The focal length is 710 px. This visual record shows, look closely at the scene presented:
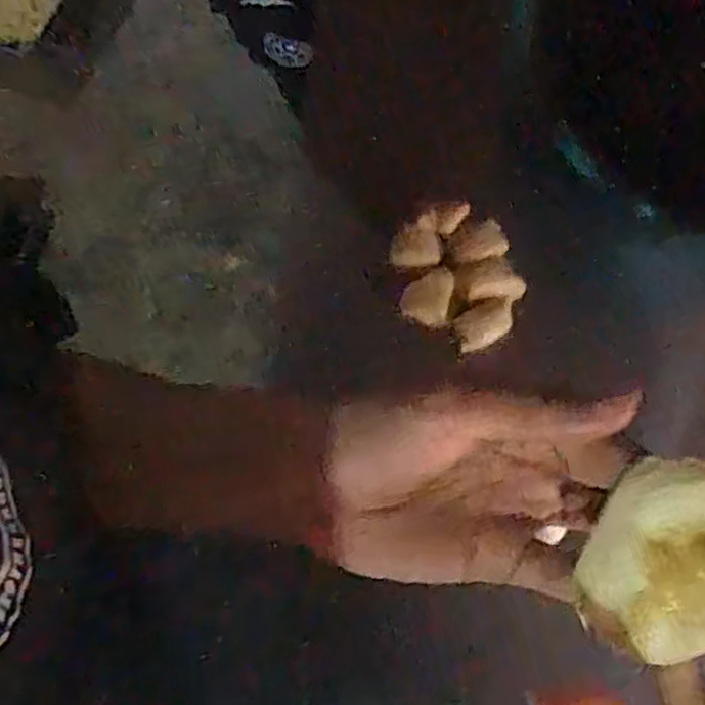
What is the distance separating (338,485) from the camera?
27.3 centimetres

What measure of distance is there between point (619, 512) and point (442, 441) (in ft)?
0.20

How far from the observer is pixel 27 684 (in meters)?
0.40

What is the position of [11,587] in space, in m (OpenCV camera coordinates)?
(-0.119, 0.081, 0.301)

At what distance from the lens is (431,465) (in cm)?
25.6

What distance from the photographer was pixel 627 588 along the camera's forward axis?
22.2 centimetres

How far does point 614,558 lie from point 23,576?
21.9 centimetres

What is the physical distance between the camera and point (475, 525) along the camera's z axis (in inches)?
11.15

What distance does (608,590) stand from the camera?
0.737 ft

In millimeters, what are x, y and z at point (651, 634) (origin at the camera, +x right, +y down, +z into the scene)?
(92, 85, 218)

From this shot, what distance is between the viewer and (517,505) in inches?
11.39

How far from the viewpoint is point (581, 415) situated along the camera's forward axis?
22.7cm

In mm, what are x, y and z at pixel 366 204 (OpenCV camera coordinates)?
(13, -113, 533)

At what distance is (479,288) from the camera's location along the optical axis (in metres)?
0.53

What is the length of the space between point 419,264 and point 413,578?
1.015 ft
